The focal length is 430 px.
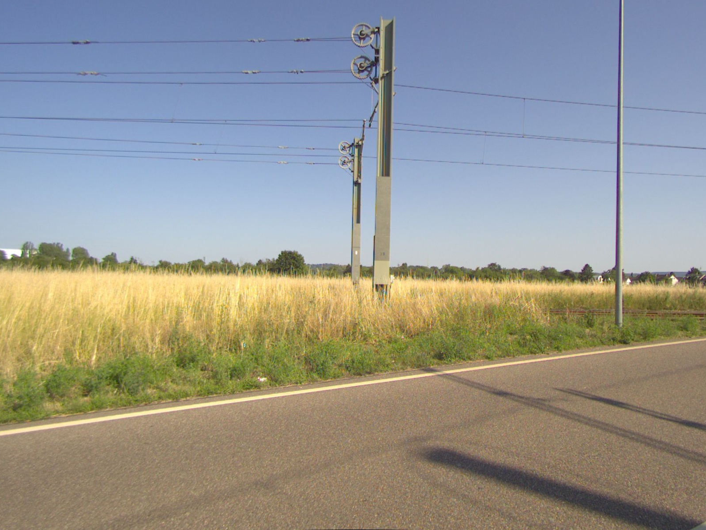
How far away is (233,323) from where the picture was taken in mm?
7188

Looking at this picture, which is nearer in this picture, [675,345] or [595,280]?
[675,345]

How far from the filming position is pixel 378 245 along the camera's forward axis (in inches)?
411

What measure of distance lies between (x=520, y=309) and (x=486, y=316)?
1.29m

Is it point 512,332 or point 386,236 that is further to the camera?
point 386,236

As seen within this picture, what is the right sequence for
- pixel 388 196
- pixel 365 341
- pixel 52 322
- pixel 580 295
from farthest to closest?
pixel 580 295, pixel 388 196, pixel 365 341, pixel 52 322

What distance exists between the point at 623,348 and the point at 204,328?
770 centimetres

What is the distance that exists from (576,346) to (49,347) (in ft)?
28.7

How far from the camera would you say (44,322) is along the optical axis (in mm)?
6232

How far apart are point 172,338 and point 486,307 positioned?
21.9 ft

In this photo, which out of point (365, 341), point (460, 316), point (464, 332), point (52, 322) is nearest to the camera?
point (52, 322)

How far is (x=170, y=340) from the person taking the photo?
21.6 ft

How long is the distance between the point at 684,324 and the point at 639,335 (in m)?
2.38

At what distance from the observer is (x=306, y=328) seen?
787 centimetres

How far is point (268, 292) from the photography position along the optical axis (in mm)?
9858

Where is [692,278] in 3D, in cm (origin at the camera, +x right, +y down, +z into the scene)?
(1700, 67, 2148)

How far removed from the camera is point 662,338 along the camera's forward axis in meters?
9.28

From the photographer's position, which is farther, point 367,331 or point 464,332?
point 464,332

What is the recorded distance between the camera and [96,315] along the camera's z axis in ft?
21.2

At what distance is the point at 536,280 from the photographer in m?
21.3

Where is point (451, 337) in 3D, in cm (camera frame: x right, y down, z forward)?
(186, 131, 814)

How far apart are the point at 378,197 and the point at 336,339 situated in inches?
164

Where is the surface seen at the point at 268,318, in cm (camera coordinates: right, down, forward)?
(-144, 87, 741)
